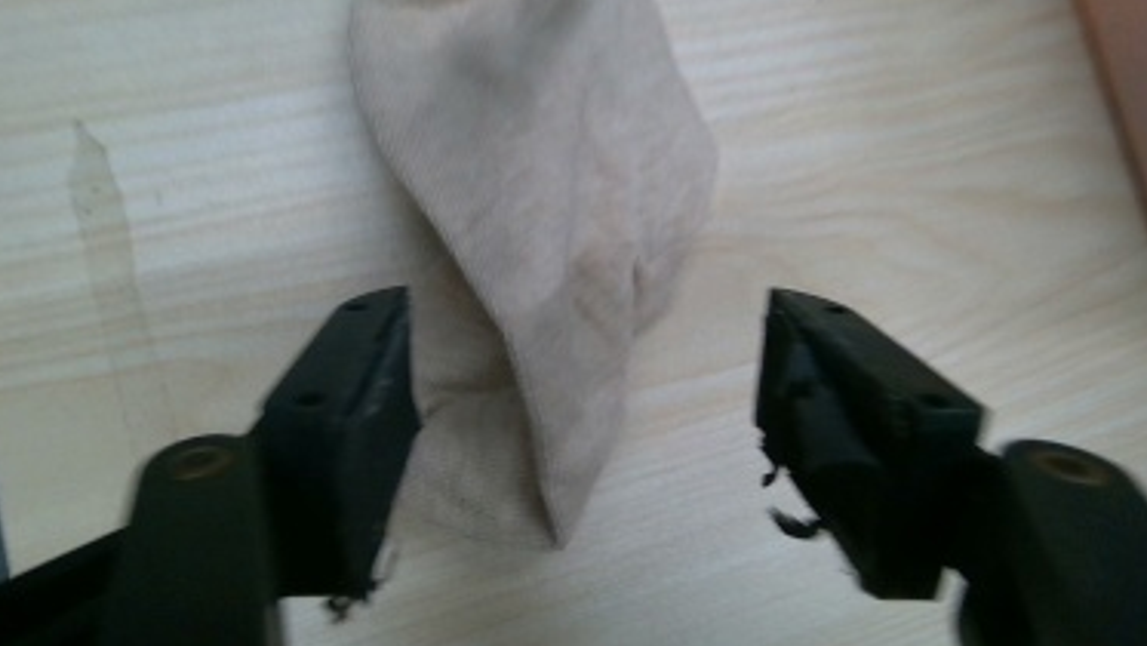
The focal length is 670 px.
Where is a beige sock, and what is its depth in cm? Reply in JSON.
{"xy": [542, 213], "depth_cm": 12.2}
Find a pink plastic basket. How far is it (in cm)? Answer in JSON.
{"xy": [1133, 87], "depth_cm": 17.7}
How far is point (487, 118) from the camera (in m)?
0.127
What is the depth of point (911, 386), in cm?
7.4
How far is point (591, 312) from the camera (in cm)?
13.6
